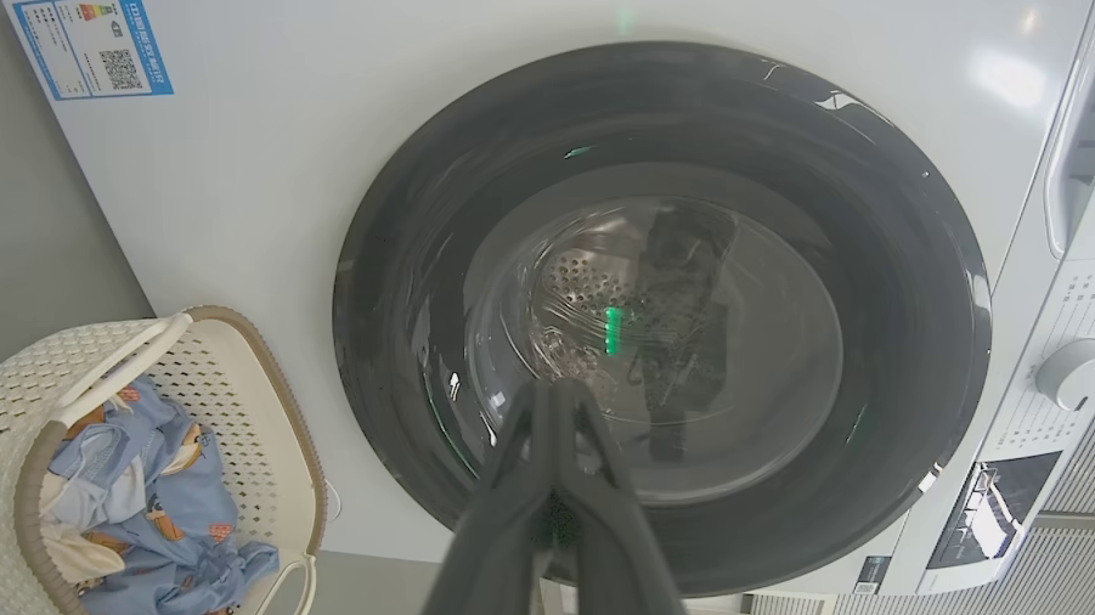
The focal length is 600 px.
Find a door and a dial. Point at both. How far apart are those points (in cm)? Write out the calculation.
Door: at (885, 266), depth ≈ 37.9 cm
Dial: at (1078, 373), depth ≈ 41.4 cm
Gap across the image ≈ 17.4 cm
Depth gap = 41.4 - 37.9 = 3.5 cm
Total distance = sqrt(gap across the image^2 + depth gap^2) = sqrt(17.4^2 + 3.5^2) = 17.7 cm
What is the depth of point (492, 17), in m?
0.349
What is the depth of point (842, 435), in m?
0.463
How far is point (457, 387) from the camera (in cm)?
48.1
